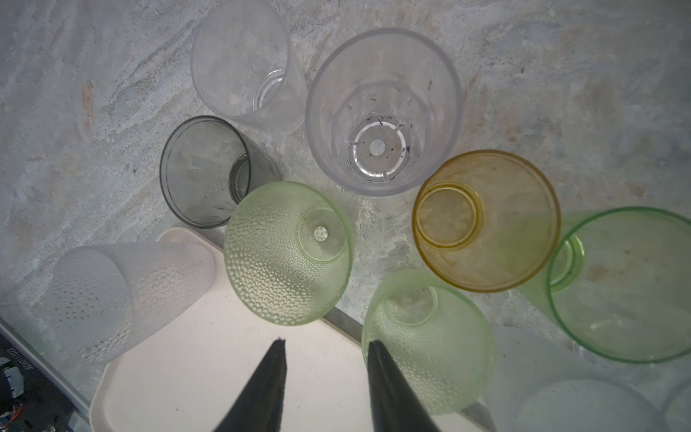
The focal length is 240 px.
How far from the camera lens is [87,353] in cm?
16.5

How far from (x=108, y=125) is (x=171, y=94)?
0.298 feet

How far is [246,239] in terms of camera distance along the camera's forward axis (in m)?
0.144

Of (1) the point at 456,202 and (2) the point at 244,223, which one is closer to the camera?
(2) the point at 244,223

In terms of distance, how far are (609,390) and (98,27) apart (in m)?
0.525

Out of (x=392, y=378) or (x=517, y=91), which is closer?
(x=392, y=378)

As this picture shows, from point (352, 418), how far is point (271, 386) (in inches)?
8.34

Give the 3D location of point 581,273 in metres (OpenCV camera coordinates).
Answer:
(0.199, 0.043, 0.189)

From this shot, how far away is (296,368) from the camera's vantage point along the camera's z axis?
240 millimetres

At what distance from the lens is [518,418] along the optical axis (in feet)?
0.426

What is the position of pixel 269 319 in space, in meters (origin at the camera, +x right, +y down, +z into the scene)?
(-0.034, 0.056, 0.141)

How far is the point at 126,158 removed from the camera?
280 millimetres

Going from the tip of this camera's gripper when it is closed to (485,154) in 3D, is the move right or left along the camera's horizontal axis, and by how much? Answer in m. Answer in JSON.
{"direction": "right", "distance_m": 0.087}

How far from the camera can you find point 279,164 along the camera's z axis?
243 millimetres

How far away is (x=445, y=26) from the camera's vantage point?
0.675ft

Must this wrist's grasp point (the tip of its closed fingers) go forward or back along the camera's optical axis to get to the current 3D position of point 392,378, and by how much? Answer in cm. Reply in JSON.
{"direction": "back", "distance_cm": 2.3}

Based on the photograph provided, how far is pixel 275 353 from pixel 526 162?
0.149m

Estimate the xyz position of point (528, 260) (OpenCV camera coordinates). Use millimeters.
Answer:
(112, 23, 135)

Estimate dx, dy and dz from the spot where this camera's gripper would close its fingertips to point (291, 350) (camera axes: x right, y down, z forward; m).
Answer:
(-0.035, 0.074, 0.146)

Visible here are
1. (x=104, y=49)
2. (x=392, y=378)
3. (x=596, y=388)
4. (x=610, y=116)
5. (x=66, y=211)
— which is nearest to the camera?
(x=392, y=378)

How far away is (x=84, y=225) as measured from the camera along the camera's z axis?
0.297 m

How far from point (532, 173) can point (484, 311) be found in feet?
0.417

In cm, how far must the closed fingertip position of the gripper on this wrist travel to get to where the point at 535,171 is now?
13.6

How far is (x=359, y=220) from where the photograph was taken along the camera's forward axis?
22.6 cm

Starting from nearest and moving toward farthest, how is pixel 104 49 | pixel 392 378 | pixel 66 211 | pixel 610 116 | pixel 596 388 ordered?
1. pixel 392 378
2. pixel 596 388
3. pixel 610 116
4. pixel 104 49
5. pixel 66 211

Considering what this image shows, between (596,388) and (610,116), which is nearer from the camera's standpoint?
(596,388)

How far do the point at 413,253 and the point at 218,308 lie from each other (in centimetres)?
20.4
